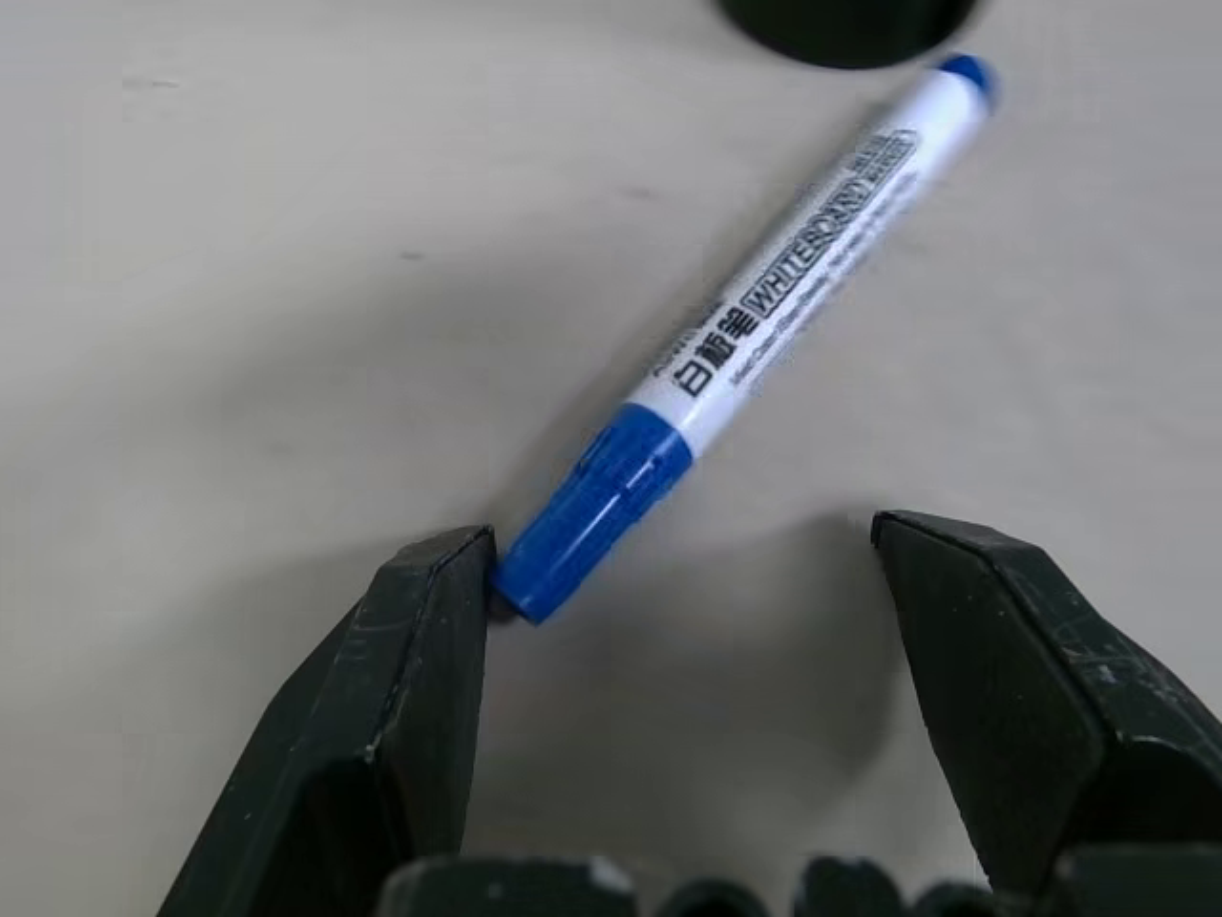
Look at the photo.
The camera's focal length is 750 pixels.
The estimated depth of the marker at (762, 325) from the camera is 11.1 cm.
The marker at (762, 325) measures 1.3 cm across.
